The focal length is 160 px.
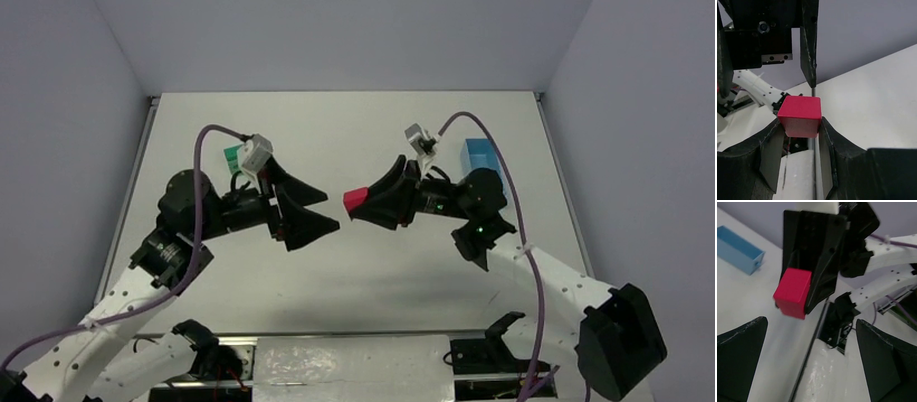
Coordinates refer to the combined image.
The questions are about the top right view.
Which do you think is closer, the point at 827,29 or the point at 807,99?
the point at 807,99

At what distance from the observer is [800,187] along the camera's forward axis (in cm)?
43.4

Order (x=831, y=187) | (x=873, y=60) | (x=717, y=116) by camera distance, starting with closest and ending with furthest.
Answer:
(x=831, y=187)
(x=873, y=60)
(x=717, y=116)

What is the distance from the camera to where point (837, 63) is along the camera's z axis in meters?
0.756

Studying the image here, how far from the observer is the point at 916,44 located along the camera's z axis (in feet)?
2.208

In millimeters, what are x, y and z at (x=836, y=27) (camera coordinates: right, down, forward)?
(76, -292, 657)

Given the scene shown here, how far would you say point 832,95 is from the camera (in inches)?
26.48

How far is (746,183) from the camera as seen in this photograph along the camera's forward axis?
0.061 m

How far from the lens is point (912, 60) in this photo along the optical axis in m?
0.617

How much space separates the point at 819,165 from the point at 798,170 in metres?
0.065

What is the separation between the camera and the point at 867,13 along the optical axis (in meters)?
0.631

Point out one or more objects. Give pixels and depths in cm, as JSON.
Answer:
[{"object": "red block", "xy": [799, 116], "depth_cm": 10.7}]

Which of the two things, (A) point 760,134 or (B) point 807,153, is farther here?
(B) point 807,153

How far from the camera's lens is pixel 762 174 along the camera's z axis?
0.078m

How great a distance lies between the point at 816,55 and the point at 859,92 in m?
0.257

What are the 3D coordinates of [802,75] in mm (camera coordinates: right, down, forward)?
(-71, -122, 801)

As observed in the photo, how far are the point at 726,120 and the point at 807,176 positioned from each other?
640 millimetres
